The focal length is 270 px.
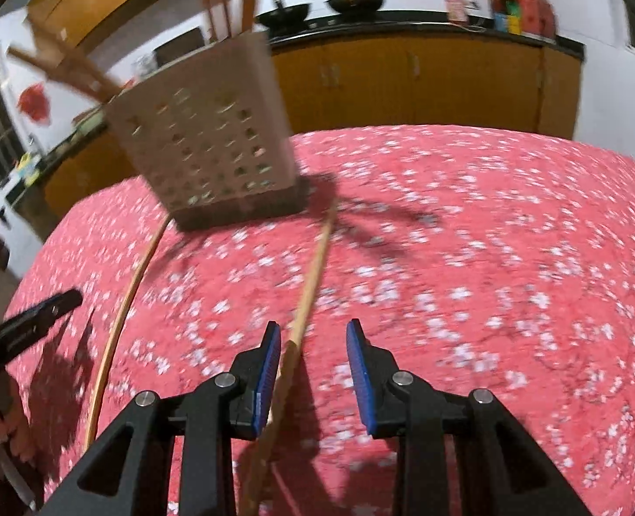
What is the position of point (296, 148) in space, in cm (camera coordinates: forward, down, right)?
(30.1, -12.9, -2.5)

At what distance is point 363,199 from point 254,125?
10.2 cm

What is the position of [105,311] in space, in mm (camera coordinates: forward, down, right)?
(186, 49, -192)

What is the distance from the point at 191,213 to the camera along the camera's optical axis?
0.220 meters

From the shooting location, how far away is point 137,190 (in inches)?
13.61

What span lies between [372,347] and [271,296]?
84mm

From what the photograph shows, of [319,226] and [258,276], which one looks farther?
[319,226]

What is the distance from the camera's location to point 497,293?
13.2 cm

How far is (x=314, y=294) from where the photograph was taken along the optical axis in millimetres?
160

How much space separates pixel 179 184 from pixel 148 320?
0.365ft

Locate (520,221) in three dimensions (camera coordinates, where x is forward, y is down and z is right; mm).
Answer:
(164, -28, 157)

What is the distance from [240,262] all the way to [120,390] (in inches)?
5.22

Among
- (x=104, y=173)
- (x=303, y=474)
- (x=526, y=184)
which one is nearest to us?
(x=303, y=474)

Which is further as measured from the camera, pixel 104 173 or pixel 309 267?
pixel 104 173

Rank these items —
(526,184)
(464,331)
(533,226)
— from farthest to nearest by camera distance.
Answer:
(526,184)
(533,226)
(464,331)

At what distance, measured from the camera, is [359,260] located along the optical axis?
0.561 ft

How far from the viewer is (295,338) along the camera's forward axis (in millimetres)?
140

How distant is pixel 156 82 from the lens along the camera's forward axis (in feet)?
0.411

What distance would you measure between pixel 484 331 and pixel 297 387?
10.2 cm

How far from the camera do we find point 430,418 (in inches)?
2.37

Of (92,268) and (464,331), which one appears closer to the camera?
(464,331)

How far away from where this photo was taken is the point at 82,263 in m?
0.254

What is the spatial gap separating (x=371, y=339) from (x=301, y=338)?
3.7 centimetres
